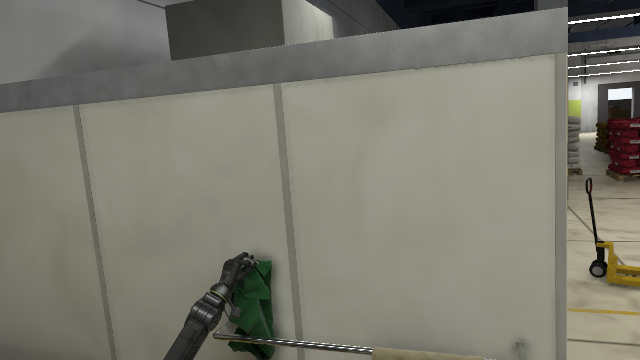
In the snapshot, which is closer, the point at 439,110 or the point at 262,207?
the point at 439,110

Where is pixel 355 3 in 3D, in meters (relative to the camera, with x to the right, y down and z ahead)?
(0.668, -3.322, 8.400)

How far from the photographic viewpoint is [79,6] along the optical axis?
2.426m

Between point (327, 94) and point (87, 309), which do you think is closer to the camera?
point (327, 94)

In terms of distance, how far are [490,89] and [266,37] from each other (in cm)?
149.1

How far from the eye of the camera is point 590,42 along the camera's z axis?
2601.8cm

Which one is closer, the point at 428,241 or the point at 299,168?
the point at 428,241

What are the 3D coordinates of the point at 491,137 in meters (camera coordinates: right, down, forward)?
(0.425, -0.105, 1.105)

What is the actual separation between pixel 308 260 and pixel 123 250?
67.8 cm

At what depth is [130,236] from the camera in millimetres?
1516

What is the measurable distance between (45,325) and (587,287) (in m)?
5.410

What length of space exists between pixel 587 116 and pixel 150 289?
3038.3 centimetres

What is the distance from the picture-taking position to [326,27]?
116.03 inches

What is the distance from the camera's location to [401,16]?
14.020 metres

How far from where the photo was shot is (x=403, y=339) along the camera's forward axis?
1263 millimetres

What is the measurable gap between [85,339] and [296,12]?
6.081ft

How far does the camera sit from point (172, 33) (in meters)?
2.475

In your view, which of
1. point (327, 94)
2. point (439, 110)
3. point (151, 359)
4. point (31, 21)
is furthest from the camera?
point (31, 21)

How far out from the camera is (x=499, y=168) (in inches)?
43.74

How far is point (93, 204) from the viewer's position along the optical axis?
1.545 meters

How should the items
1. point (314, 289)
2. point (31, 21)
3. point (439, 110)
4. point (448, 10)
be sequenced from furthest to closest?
point (448, 10) → point (31, 21) → point (314, 289) → point (439, 110)

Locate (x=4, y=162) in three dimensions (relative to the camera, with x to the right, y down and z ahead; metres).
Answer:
(-1.166, -0.065, 1.649)

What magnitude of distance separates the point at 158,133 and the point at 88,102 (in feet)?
0.932
